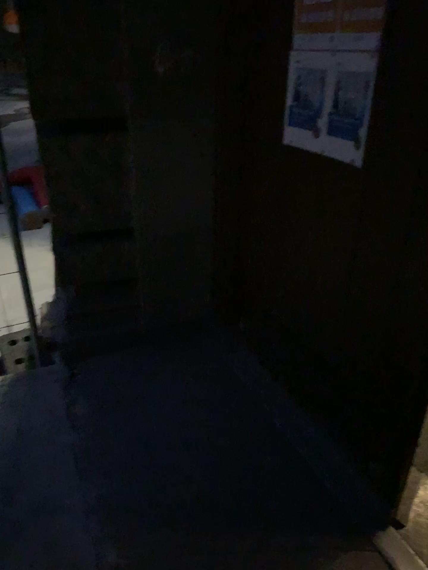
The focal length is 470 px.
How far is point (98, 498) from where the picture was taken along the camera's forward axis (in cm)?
167

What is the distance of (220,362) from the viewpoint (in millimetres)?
2387

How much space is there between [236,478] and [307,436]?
36 cm

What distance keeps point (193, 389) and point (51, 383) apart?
2.24 feet

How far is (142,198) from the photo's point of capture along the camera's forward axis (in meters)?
2.19

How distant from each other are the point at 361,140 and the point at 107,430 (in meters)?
1.48

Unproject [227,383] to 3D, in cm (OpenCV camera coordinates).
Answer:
(7, 49, 224)

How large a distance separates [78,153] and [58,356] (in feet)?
3.38

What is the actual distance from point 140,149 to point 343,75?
0.97 meters

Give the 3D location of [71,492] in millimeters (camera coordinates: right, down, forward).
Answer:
(-509, 767, 1700)

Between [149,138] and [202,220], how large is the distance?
0.47 meters

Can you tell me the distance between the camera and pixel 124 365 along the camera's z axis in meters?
2.37

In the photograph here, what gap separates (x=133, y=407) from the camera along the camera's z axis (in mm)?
2094

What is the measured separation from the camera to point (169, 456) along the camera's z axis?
1839mm

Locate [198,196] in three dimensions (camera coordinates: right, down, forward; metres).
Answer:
(-0.07, -0.39, 2.25)

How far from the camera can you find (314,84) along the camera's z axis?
5.11 feet

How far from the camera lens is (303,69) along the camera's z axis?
160cm

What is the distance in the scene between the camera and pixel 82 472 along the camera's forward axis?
178 cm
